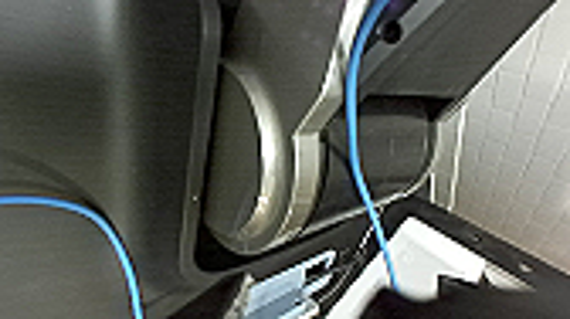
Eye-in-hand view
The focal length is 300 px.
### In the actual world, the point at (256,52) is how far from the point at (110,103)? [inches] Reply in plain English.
A string stretched from the point at (256,52) to the point at (110,103) would measure 3.3 in.

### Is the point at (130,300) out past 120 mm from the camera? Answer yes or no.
yes

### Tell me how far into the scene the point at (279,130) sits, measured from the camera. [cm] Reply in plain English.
The point at (279,130) sits 14.5 cm from the camera.

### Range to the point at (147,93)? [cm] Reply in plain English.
The point at (147,93) has a depth from the camera of 16.5 cm.

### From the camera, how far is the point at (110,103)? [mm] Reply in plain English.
The point at (110,103) lies at roughly 163 mm from the camera.

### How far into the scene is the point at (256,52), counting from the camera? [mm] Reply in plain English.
The estimated depth of the point at (256,52) from the camera is 149 mm.

